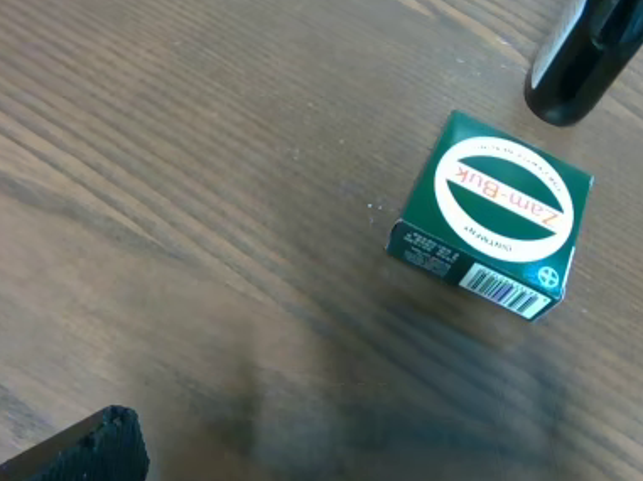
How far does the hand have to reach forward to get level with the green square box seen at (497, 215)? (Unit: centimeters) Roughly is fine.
12
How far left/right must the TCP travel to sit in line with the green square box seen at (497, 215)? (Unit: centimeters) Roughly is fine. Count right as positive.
+4
